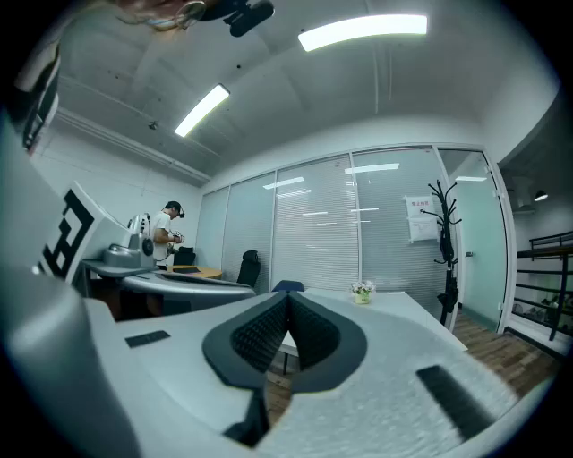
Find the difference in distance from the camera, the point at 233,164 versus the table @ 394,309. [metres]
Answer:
Approximately 1.95 m
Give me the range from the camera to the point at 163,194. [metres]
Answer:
Approximately 2.32 m
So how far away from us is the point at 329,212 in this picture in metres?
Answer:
Approximately 1.49 m
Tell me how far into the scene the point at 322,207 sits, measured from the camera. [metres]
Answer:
Approximately 1.54 m
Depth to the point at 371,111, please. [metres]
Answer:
Approximately 1.40 m
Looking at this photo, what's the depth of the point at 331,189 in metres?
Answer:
Approximately 1.52 m
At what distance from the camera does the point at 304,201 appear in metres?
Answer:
Approximately 1.66 m
